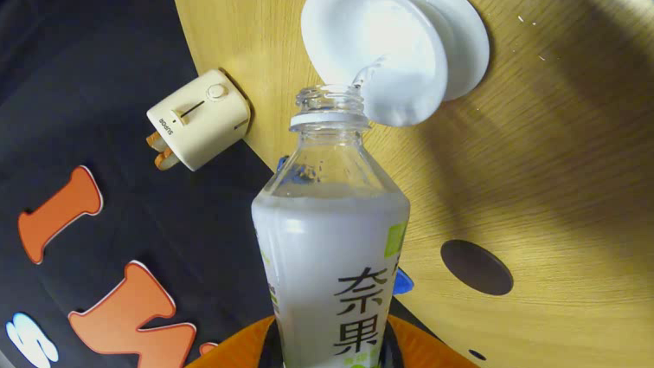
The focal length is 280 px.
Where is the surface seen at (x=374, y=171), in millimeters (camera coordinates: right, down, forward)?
(16, -5, 94)

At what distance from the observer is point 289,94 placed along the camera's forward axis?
20.3 cm

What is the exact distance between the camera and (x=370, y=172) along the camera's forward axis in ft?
0.303

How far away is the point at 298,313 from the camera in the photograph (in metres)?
0.087

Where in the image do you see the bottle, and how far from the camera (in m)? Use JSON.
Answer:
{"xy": [329, 261], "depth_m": 0.080}

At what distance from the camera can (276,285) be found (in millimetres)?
90

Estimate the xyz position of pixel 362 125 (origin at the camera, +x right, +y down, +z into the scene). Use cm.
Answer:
(1.3, -2.5, 10.0)

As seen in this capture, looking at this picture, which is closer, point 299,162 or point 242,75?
point 299,162

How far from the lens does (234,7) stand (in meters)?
0.157

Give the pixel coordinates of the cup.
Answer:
(372, 53)

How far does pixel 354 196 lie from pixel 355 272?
0.087 feet

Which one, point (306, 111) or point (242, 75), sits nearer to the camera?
point (306, 111)

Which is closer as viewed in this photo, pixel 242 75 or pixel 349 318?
pixel 349 318

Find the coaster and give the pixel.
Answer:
(477, 267)

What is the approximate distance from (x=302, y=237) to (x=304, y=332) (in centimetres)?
4.4

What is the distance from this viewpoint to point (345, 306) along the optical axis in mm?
84

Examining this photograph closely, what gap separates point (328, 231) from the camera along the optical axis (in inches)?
3.07

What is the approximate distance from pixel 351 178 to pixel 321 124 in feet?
0.085

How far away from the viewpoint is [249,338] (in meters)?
0.102
